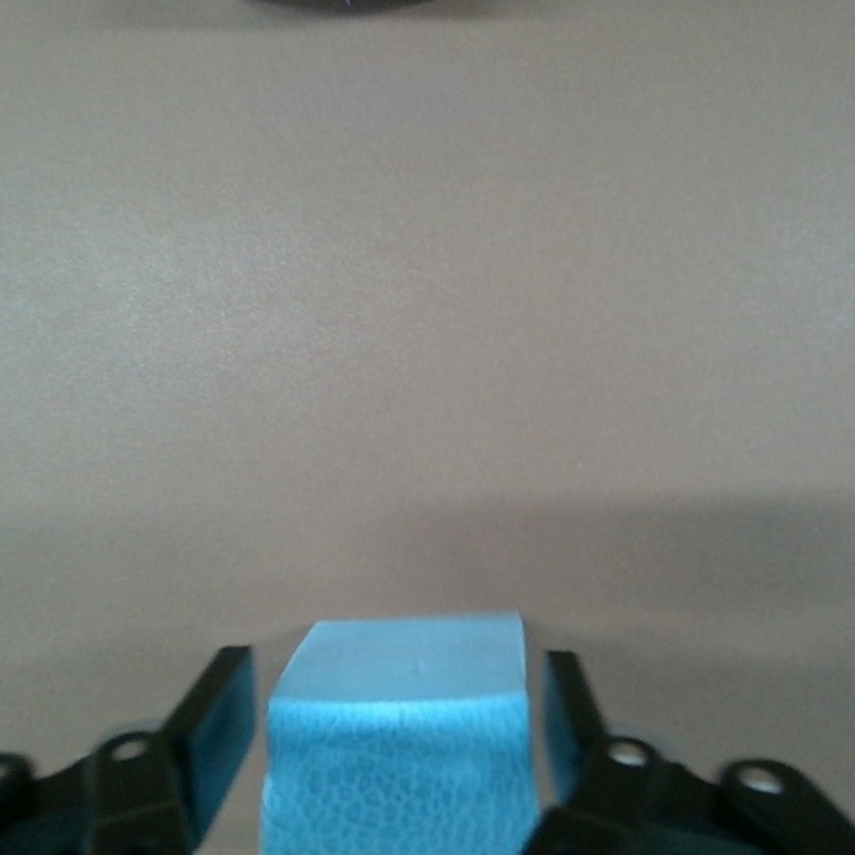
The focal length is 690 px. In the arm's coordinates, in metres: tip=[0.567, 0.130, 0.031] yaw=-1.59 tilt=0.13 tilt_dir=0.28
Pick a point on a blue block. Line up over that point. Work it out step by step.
Blue block: at (398, 725)
Going straight down, the gripper lands at: (402, 681)
Gap right in the image ~ 0.002 m
Gap up in the image ~ 0.002 m
Image right, in the arm's axes = (cos(yaw), sin(yaw)) = (cos(-1.59), sin(-1.59)) = (-0.019, -1.000)
Image up, in the arm's axes = (-sin(yaw), cos(yaw)) = (1.000, -0.019)
Move = gap right * image right + gap up * image up = 0.002 * (-0.019, -1.000) + 0.002 * (1.000, -0.019) = (0.002, -0.002) m
Target = tip + move = (0.567, 0.130) + (0.002, -0.002) = (0.569, 0.128) m
Length of the move = sqrt(0.002**2 + (-0.002)**2) = 0.003 m
Lined up before the move (within 0.02 m)? 0.003 < 0.02, so yes
